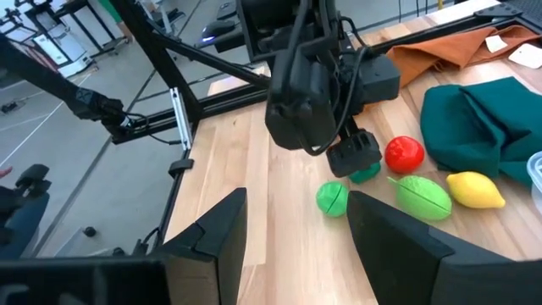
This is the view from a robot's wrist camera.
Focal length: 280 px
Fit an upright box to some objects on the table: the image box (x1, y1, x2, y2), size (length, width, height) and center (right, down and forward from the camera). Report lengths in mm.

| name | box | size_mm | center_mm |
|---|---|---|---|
| yellow lemon | [446, 171, 506, 208] | [55, 36, 41] | [256, 54, 345] |

